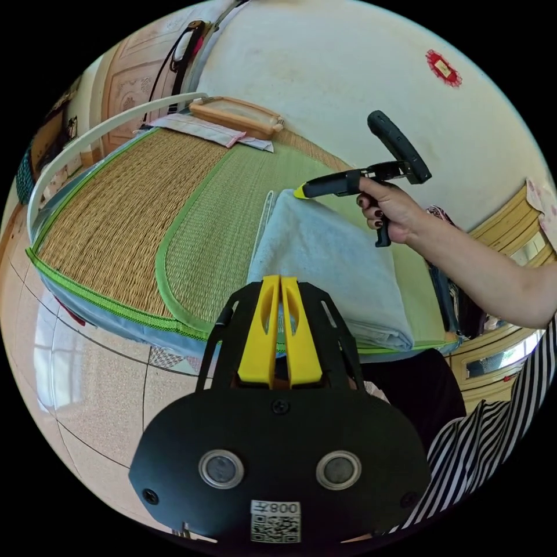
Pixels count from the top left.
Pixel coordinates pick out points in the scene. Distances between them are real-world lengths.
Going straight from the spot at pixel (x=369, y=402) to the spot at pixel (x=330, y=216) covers 0.465m.
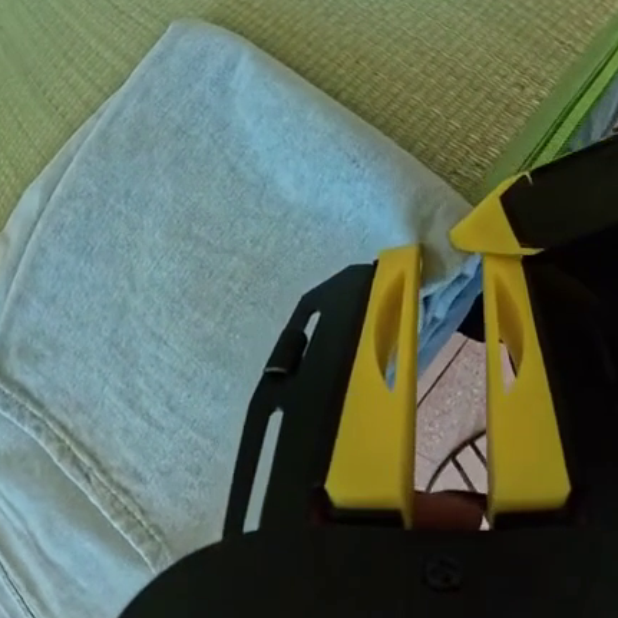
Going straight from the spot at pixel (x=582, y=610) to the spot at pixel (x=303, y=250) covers 0.213m.
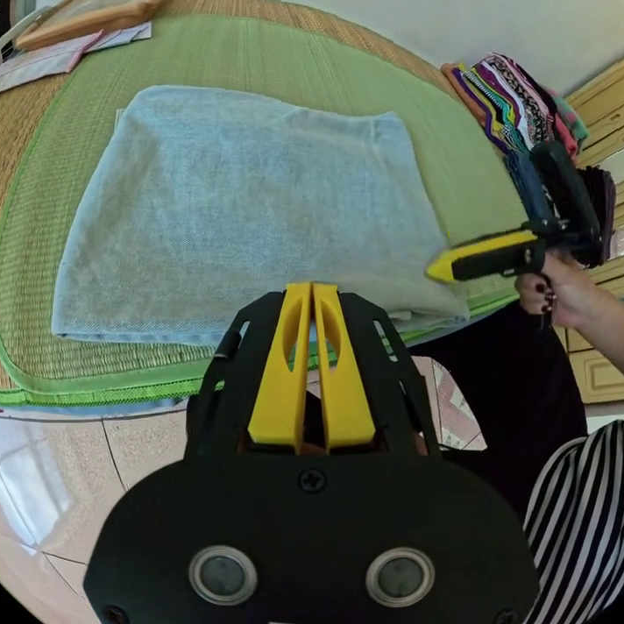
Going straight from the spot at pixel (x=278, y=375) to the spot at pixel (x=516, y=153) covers 1.264m.
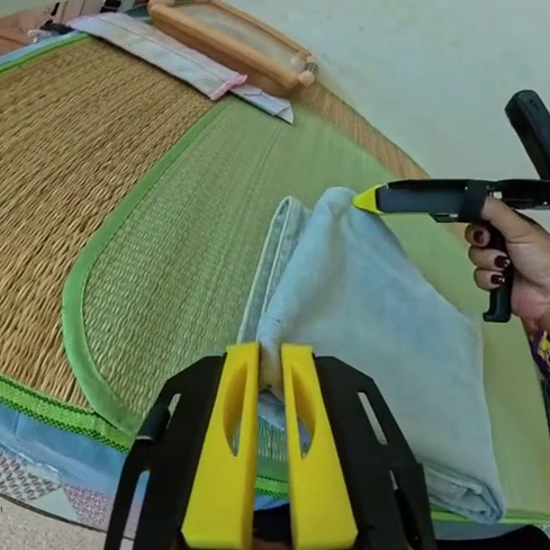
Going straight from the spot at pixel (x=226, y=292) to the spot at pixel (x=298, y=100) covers 0.794m.
